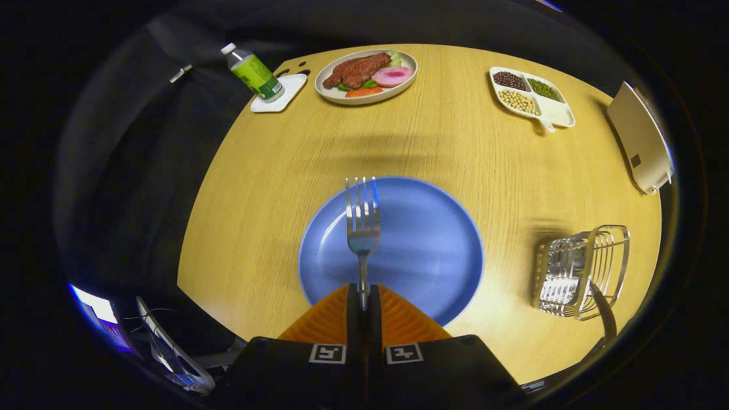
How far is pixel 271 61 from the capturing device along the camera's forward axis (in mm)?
549

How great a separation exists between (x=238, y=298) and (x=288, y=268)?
0.128 metres

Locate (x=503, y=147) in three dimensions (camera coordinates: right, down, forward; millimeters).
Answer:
(193, -93, 243)

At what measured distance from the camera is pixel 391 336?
0.079 meters

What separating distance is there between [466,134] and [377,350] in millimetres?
302

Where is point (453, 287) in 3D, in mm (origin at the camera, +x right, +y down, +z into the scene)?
(93, 100, 198)

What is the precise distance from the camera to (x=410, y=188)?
0.238 m

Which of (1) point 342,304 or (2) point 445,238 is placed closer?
(1) point 342,304

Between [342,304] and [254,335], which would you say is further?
[254,335]

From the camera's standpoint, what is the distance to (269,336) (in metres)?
0.238

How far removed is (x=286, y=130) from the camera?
1.228 feet

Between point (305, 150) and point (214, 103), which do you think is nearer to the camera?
point (305, 150)

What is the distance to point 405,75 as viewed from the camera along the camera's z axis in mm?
322

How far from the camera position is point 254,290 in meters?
0.274

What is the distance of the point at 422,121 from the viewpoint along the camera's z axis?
0.292 metres

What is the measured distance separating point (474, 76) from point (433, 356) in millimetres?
462

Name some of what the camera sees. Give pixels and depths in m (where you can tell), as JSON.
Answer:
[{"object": "green bottle", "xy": [253, 73], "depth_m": 0.322}, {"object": "dark handle", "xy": [604, 310]}, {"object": "silver fork", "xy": [362, 219]}, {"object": "round wooden table", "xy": [257, 222], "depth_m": 0.316}, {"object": "wire cutlery holder", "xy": [581, 272]}, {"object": "blue plate", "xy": [427, 248], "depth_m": 0.223}]

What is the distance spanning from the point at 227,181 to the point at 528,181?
0.523 metres
